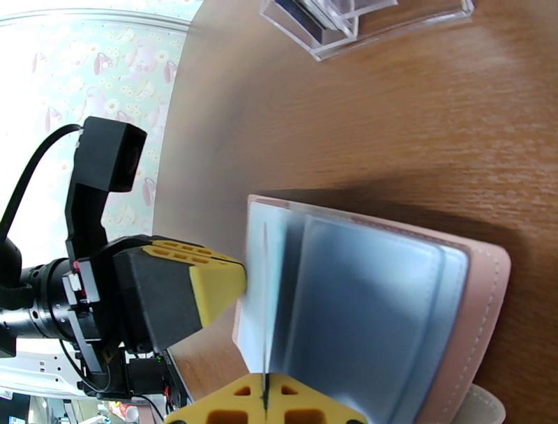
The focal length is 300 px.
[request] What's the depth of the rack seen at (349,21) in this frame?
[reply] Somewhere near 10.4 centimeters.
[request] What's the depth of the holder seen at (485,293) in this frame?
[reply] Somewhere near 6.4 centimeters.
[request] What's the depth of the point at (347,122) in this frame?
[reply] Somewhere near 12.1 centimeters.
[request] What's the depth of the point at (480,39) in this frame?
[reply] Somewhere near 6.1 centimeters.
[request] What's the depth of the point at (134,395) in this frame?
[reply] Somewhere near 35.9 centimeters.
[request] What's the depth of the point at (149,46) in this frame?
[reply] Somewhere near 57.8 centimeters.
